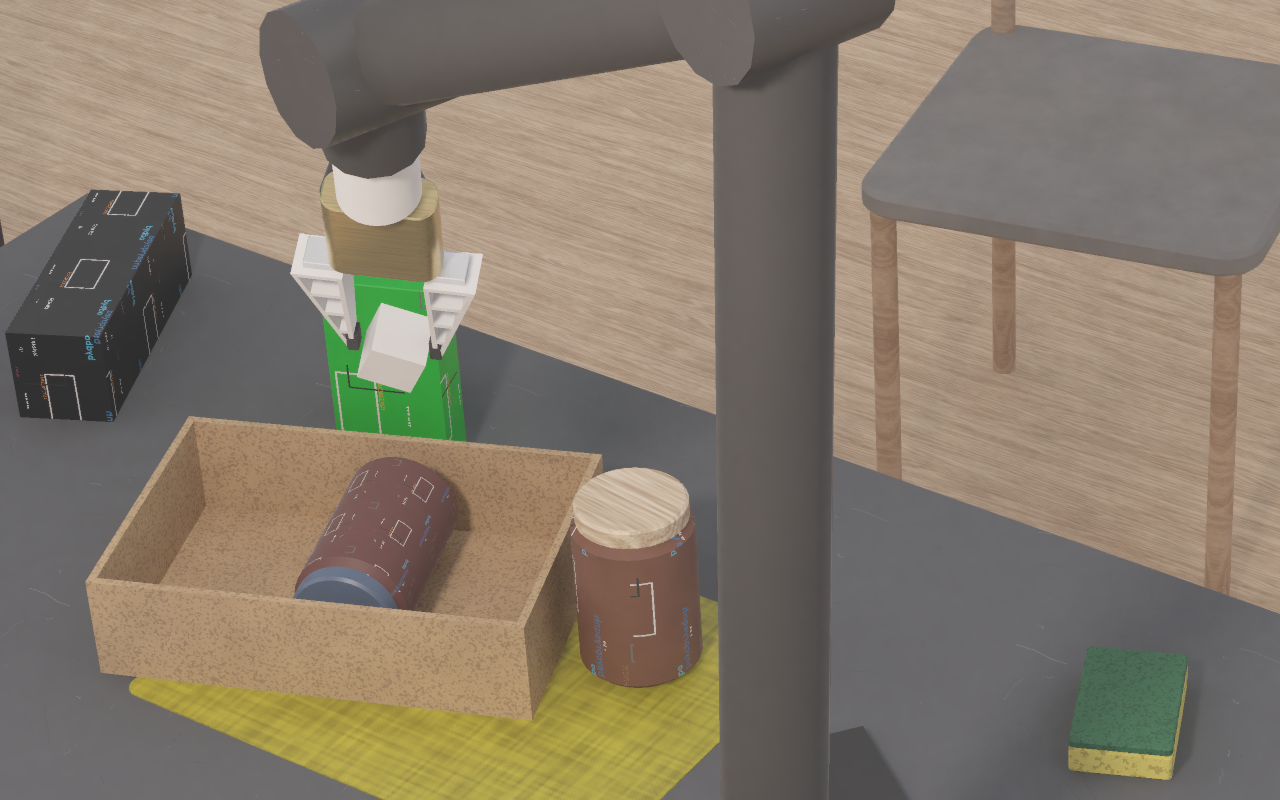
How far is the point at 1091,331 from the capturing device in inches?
175.90

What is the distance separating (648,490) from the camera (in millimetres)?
2359

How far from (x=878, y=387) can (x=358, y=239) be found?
6.628 ft

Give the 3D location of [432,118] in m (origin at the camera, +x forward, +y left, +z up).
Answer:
(5.020, 0.286, 0.387)

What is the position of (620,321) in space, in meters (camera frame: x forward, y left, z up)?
(4.549, 0.024, 0.098)

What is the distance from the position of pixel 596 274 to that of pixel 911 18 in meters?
0.796

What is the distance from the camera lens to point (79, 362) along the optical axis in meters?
2.673

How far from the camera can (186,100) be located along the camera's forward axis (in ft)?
16.750

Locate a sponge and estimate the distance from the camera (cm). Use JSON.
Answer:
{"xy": [1128, 713], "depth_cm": 230.1}

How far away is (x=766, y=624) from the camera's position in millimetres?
1850

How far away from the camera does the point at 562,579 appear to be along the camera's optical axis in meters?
2.414

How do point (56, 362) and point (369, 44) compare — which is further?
point (56, 362)

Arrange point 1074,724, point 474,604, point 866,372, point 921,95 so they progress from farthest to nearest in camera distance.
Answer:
point 921,95
point 866,372
point 474,604
point 1074,724

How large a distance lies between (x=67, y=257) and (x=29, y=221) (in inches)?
83.76

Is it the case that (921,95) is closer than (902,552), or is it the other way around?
(902,552)

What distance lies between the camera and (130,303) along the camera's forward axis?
272.3 centimetres

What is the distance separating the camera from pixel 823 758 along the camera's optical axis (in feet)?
6.311

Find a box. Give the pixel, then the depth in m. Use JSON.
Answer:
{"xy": [99, 306], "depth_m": 2.692}

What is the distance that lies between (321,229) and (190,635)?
2.414m
